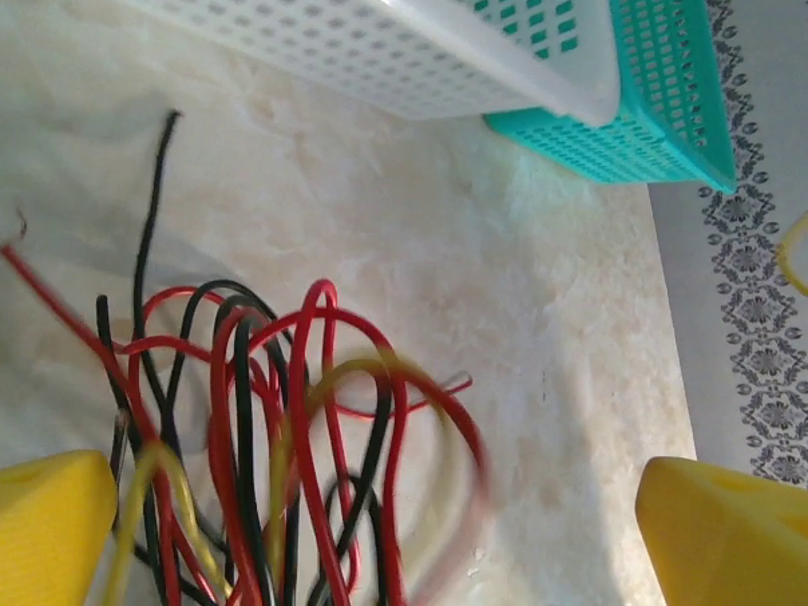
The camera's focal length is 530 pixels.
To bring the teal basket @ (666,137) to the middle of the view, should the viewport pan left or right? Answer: Right.
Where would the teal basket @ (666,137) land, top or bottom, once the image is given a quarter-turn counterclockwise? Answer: Top.
